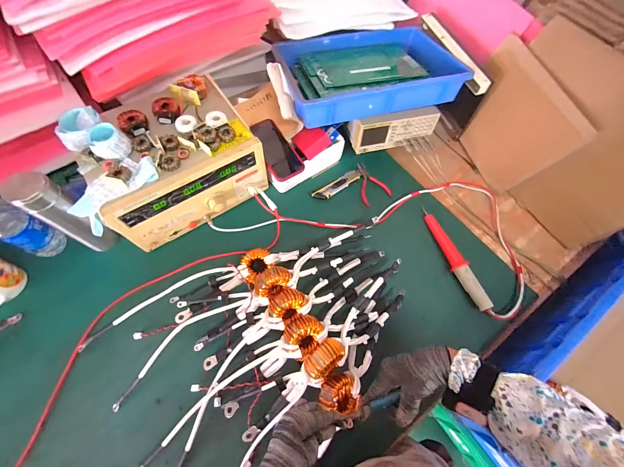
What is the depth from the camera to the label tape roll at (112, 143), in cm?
48.1
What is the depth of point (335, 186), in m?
0.697
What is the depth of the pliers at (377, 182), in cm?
71.6
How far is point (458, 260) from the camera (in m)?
0.602
